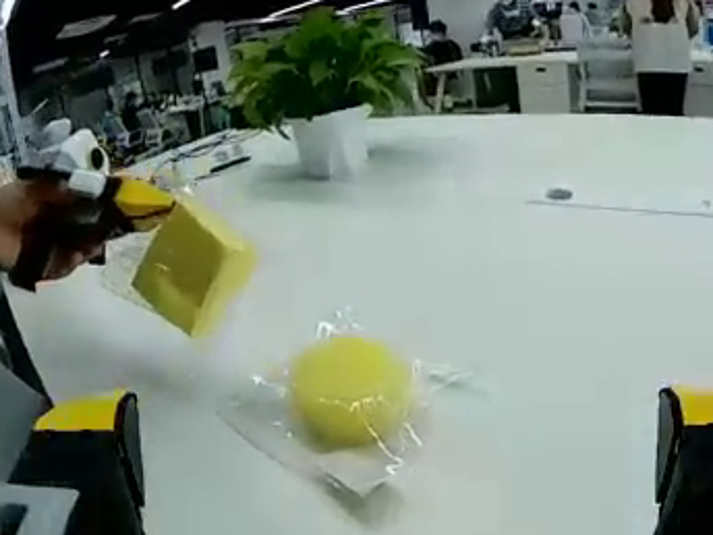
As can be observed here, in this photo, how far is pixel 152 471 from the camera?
0.909 feet

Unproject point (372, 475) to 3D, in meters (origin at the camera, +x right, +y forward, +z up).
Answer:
(0.007, 0.250, -0.130)

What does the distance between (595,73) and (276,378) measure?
126.12 inches

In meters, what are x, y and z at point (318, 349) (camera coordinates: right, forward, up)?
(-0.028, 0.316, -0.060)

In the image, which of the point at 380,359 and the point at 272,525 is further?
the point at 380,359

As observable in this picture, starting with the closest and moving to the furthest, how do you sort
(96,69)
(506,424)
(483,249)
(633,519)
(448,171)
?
(633,519) < (506,424) < (483,249) < (448,171) < (96,69)

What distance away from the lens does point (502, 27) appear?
363.1cm

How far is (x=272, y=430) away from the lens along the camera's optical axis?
0.304m

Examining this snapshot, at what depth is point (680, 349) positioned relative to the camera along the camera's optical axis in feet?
0.864

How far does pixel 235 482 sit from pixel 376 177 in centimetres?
62.5

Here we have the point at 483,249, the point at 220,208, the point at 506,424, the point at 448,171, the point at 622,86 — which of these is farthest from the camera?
the point at 622,86

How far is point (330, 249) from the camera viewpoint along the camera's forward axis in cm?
55.9

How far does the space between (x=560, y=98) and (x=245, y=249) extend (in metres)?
3.116

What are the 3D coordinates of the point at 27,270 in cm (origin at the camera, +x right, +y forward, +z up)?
(-30.5, 32.2, -1.6)

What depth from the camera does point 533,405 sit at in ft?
0.888

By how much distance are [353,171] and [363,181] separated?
0.228 feet

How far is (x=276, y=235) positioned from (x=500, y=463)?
0.475m

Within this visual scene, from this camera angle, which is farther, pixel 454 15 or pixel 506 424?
pixel 454 15

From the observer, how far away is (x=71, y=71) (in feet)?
15.330

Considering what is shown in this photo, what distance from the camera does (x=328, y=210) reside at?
2.249 ft

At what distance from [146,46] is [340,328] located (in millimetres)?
6344

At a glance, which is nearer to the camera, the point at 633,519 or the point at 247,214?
the point at 633,519

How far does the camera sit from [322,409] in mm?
274
